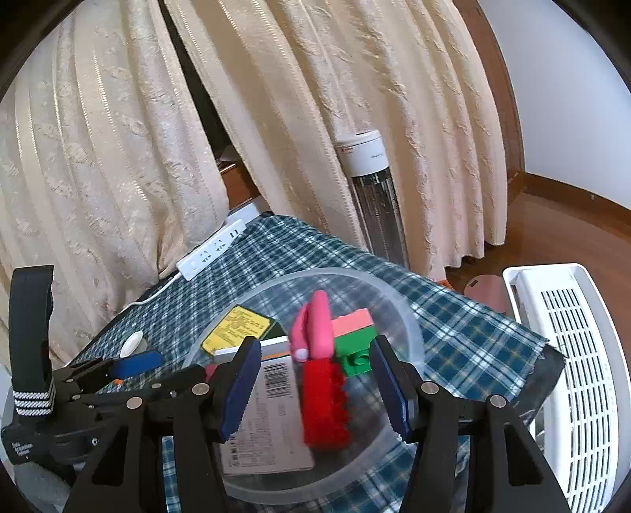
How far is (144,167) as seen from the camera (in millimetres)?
428

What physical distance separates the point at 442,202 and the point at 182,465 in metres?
1.061

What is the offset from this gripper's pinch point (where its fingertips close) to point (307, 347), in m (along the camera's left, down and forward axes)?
(0.009, 0.016, 0.050)

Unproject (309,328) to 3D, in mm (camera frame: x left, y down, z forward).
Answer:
(6, 40, 187)

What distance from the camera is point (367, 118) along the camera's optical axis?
651mm

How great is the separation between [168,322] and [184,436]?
39.7 centimetres

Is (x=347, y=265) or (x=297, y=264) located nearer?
(x=347, y=265)

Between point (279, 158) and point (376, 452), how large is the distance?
1.998ft

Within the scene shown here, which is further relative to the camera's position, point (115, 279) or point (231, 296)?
point (115, 279)

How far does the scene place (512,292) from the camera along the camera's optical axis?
11.87 inches

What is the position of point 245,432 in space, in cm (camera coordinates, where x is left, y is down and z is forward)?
(4.8, 10.4, 13.5)

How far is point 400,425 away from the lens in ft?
0.217

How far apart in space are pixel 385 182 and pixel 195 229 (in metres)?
0.471

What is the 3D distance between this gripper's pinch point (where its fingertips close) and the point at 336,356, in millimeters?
46

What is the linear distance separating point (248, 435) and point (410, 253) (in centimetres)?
91.6

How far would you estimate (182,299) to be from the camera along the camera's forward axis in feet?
1.390

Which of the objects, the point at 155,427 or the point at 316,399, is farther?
the point at 316,399

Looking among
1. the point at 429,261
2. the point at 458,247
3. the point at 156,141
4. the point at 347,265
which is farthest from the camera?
the point at 458,247

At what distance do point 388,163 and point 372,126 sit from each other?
0.776 ft

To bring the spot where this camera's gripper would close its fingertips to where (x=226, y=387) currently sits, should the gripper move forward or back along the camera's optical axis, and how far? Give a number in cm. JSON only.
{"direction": "back", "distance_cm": 5.1}

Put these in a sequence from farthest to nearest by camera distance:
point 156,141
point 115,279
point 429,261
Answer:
point 429,261 → point 115,279 → point 156,141

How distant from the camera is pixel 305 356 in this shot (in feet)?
0.572

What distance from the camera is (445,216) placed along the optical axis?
0.919 m

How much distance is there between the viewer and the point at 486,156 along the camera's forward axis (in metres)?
0.831

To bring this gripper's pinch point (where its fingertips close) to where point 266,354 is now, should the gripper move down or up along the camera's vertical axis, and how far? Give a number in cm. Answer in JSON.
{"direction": "down", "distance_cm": 2.1}

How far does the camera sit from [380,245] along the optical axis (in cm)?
68.6

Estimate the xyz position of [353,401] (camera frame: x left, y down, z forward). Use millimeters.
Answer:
(-27, 92, 164)
